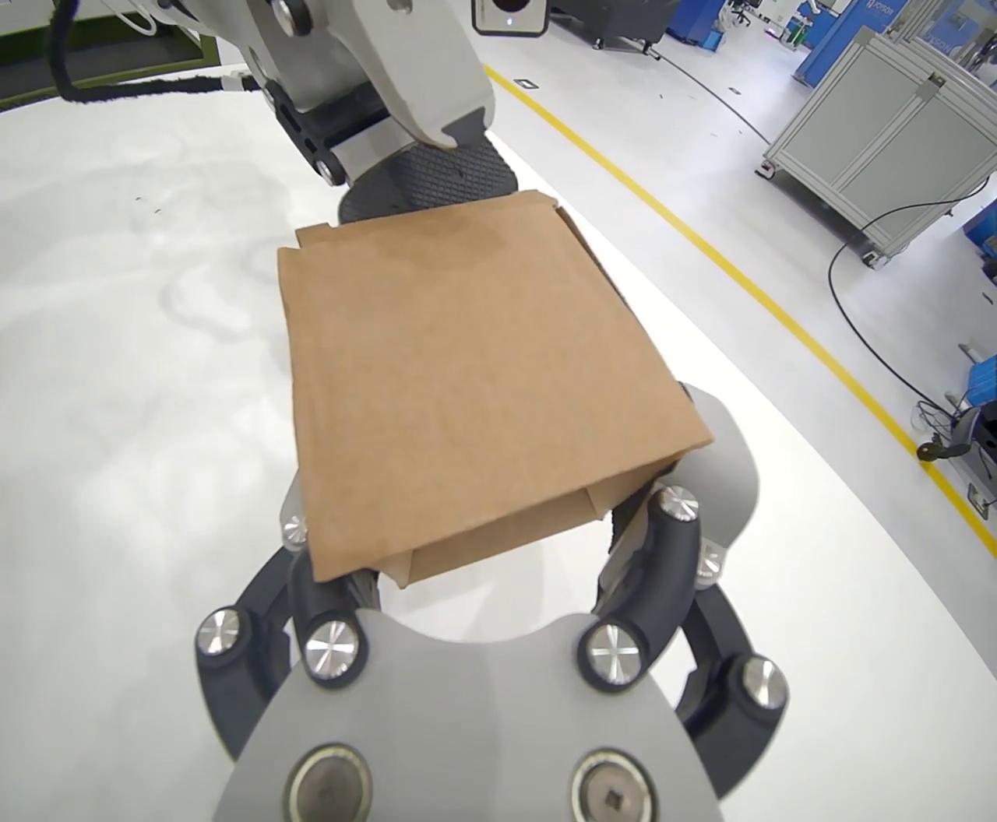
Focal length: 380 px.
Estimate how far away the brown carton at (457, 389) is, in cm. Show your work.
Real span ≈ 7.7 cm
Edges: (295, 416), (660, 357)
Span in pixels = √((660 - 295)² + (416 - 357)²) = 370 px
Depth = focal length · real span / span in pixels = 380 · 7.7 / 370 = 7.9 cm
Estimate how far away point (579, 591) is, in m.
0.21
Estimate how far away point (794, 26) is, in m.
4.27
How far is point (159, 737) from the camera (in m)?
0.14
